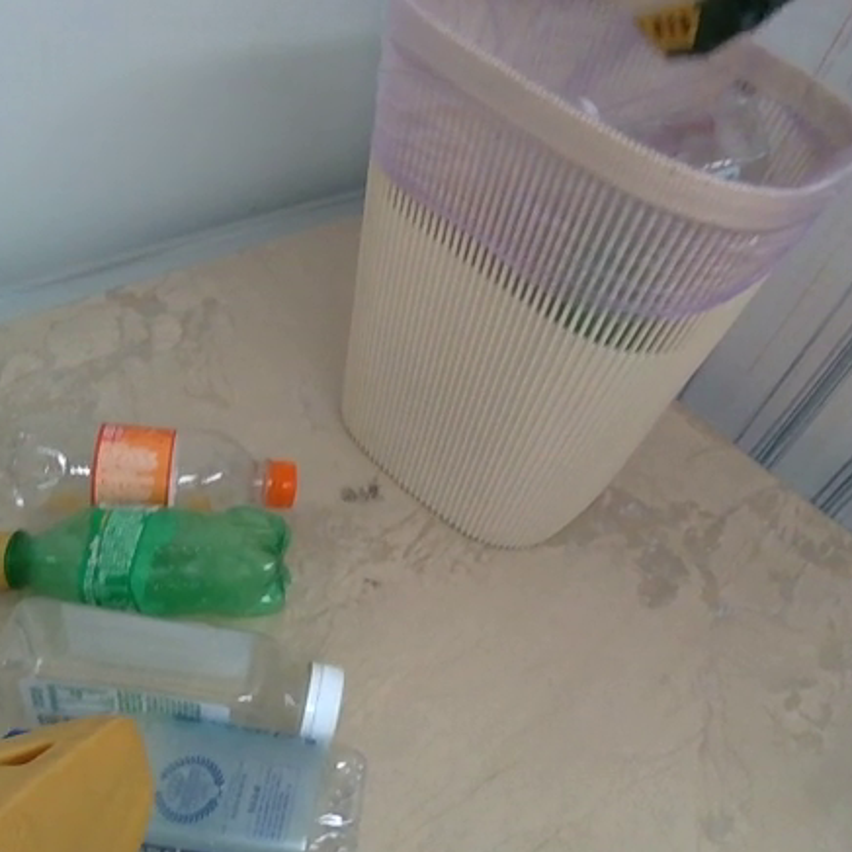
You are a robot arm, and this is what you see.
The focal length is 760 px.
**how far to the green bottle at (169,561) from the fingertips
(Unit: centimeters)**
35.0

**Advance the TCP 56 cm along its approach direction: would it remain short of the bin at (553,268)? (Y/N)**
N

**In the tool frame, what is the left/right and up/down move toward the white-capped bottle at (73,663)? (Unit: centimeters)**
left 19.4; down 16.1

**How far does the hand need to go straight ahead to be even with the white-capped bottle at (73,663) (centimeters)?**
20.0

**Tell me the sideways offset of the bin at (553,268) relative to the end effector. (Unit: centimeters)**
right 2.5

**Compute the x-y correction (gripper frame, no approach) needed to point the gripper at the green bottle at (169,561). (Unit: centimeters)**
left 17.3; down 14.9

